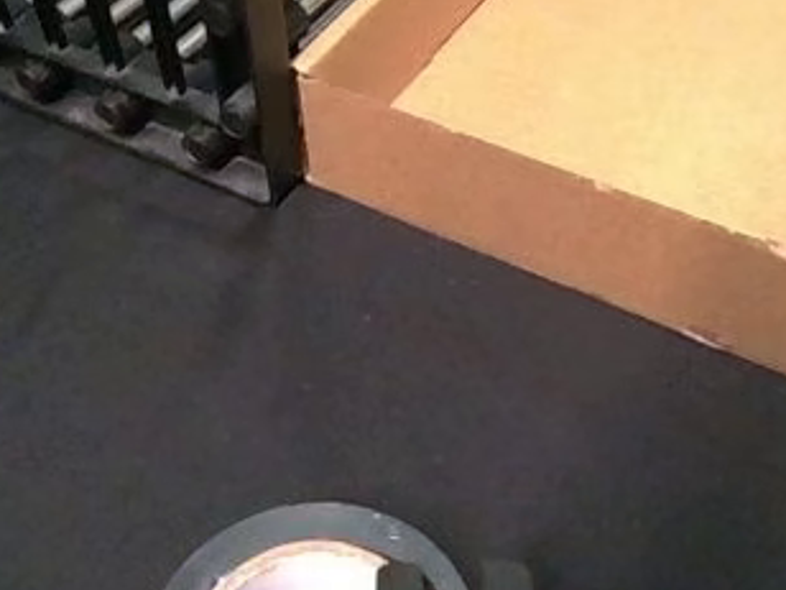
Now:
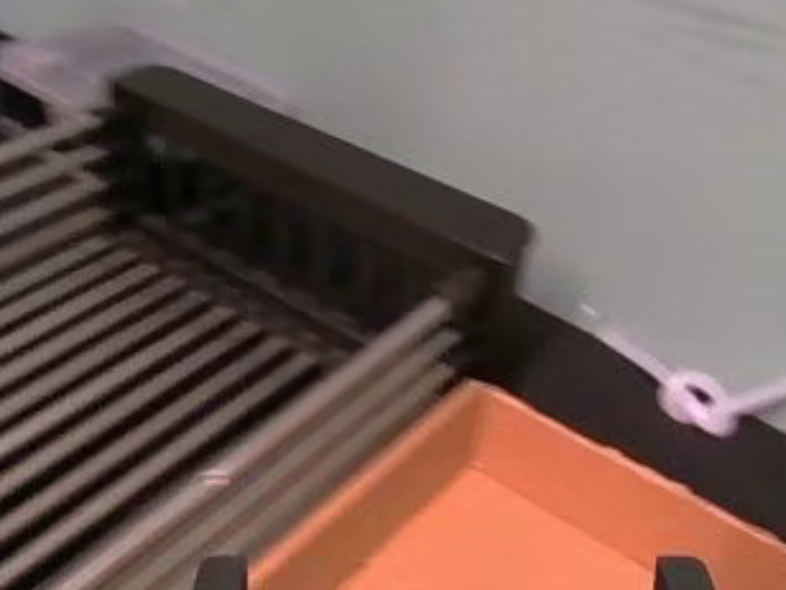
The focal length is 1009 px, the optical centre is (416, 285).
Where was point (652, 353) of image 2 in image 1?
out of view
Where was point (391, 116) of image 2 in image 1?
out of view
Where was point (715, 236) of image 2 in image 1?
out of view
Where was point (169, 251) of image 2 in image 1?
out of view
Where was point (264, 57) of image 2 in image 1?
out of view
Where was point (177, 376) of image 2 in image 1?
out of view
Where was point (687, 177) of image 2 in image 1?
out of view
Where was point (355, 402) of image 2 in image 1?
out of view
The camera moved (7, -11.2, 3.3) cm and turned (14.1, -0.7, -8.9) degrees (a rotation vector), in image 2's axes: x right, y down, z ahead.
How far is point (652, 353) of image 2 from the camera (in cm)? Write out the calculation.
Same point in image 1: out of view, so can't triangulate
Estimated depth ≈ 45.4 cm
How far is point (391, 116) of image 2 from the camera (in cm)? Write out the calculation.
Same point in image 1: out of view, so can't triangulate
Estimated depth ≈ 50.3 cm
